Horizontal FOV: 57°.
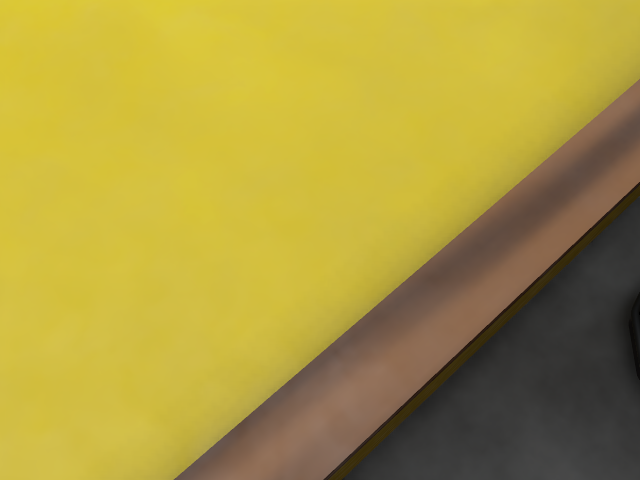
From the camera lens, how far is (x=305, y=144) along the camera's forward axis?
1.386 feet

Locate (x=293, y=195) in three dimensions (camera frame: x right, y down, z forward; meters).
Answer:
(-0.018, -0.031, 0.404)

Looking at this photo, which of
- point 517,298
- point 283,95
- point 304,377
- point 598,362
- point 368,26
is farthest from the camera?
point 598,362

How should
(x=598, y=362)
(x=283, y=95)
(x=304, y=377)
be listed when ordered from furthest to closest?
(x=598, y=362)
(x=283, y=95)
(x=304, y=377)

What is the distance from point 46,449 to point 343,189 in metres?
0.24

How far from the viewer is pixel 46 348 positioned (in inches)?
14.10

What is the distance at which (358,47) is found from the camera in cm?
46.2

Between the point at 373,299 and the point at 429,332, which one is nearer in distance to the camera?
the point at 429,332

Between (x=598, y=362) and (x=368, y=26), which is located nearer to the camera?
(x=368, y=26)

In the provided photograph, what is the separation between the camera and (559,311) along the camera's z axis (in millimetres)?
1413

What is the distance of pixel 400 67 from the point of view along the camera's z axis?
1.486 feet

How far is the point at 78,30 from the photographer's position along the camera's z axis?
1.546ft

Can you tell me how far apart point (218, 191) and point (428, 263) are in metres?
0.15

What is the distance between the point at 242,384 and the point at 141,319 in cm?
7.7

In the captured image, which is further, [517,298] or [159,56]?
[159,56]

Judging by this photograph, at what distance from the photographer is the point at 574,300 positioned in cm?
142.4

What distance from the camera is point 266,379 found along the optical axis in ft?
1.15

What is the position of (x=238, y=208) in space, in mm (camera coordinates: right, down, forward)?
(-56, -22, 400)

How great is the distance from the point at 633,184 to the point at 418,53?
0.612ft

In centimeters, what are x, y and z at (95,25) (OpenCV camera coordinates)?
(-18.2, -17.4, 47.4)

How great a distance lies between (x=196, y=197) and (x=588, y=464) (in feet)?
3.94

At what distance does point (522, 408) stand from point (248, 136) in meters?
1.12

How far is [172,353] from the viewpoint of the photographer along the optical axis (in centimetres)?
35.6
